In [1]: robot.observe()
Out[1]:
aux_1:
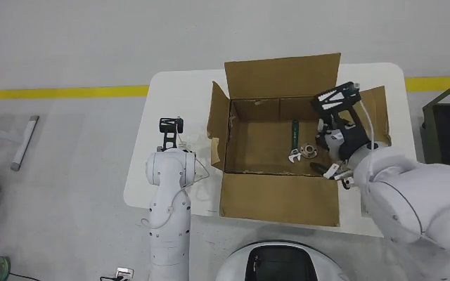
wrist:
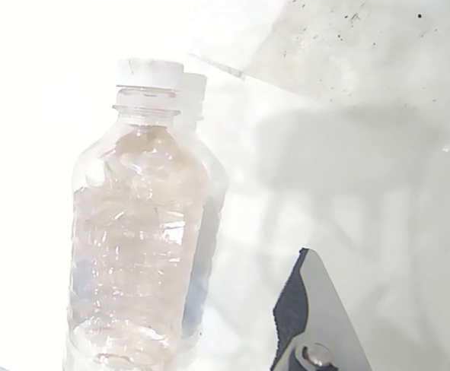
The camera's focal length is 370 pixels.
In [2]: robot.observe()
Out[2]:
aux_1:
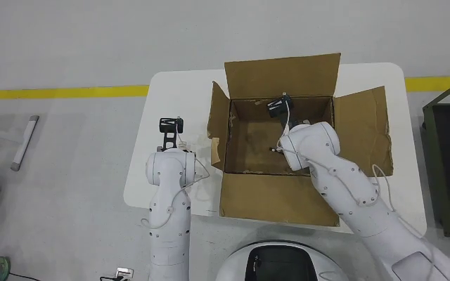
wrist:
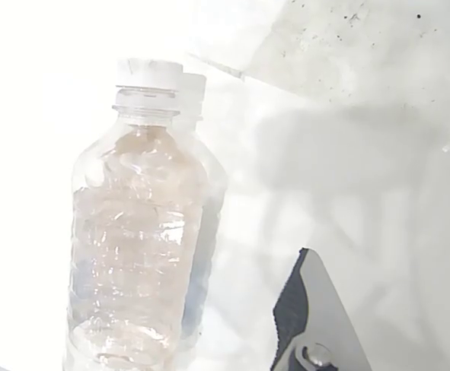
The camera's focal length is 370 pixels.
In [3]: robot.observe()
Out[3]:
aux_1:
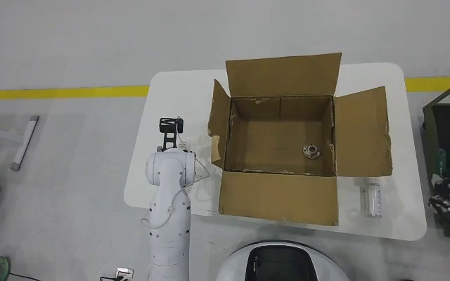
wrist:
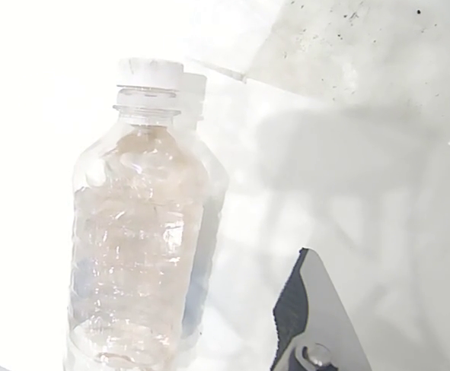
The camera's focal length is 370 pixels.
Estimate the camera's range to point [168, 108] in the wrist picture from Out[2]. roughly 6.4 inches
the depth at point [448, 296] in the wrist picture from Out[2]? roughly 8.0 inches
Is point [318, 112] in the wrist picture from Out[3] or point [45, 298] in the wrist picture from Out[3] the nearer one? point [318, 112] in the wrist picture from Out[3]
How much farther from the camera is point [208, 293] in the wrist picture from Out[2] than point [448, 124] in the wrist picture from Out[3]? 1.2 inches
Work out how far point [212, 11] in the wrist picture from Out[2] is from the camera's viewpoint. roughly 7.5 inches
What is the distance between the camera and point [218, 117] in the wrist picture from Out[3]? roughly 7.8 inches
